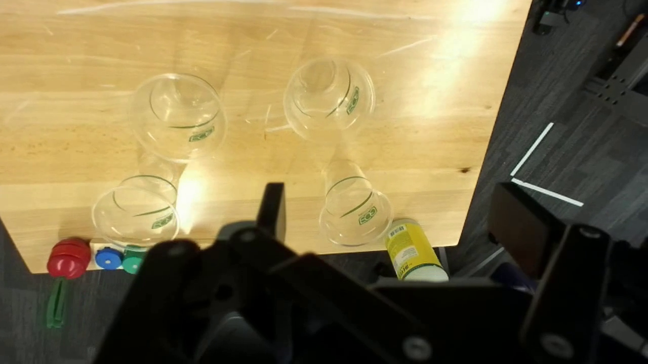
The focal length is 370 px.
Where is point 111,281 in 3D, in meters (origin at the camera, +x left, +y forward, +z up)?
(1.114, 1.931, -0.510)

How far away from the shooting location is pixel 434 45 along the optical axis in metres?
0.471

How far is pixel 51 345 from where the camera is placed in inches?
84.20

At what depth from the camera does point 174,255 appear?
4.01 inches

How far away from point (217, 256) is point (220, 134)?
0.413 metres

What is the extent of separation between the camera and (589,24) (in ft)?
4.418

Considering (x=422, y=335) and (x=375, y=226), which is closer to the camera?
(x=422, y=335)

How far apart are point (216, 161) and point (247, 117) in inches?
3.14

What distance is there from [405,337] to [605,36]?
175.5 cm

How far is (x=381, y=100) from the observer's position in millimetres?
503

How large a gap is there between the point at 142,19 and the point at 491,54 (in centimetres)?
42.8

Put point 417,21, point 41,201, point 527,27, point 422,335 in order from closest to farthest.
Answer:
point 422,335, point 417,21, point 41,201, point 527,27

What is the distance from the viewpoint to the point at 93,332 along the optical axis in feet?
6.953

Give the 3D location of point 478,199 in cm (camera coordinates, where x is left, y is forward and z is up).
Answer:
(-72.4, 175.8, -7.4)

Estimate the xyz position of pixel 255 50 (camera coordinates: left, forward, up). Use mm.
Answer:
(85, 448, 161)

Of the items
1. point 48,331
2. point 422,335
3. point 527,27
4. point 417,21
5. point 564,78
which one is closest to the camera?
point 422,335

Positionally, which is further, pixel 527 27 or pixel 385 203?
pixel 527 27

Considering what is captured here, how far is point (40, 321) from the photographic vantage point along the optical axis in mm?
2021

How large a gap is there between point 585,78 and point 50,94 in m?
1.724

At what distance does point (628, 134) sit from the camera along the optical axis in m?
1.630

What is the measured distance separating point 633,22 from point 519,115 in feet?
1.565

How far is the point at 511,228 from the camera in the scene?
0.143 metres

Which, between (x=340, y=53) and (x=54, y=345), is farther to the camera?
(x=54, y=345)
